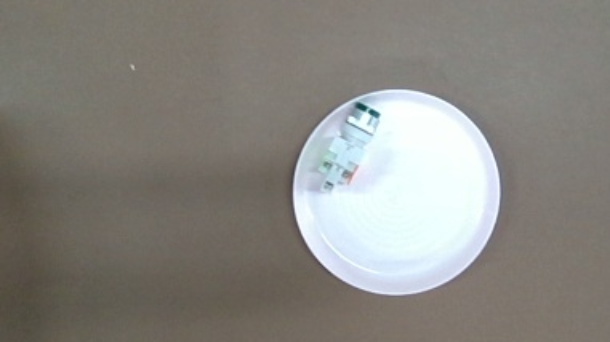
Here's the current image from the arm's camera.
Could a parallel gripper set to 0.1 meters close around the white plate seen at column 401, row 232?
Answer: No
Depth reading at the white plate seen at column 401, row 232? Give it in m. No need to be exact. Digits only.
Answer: 0.57
